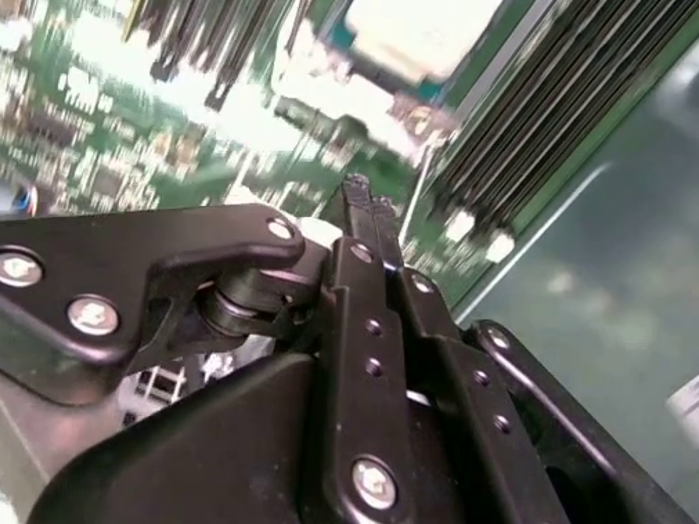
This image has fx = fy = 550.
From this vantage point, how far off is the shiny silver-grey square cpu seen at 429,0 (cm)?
18.1
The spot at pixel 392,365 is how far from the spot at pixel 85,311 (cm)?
4.5
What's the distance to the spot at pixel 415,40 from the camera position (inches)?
7.4
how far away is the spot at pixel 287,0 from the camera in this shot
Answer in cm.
18.4
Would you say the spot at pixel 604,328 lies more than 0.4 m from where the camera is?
no
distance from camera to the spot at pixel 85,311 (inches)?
2.7
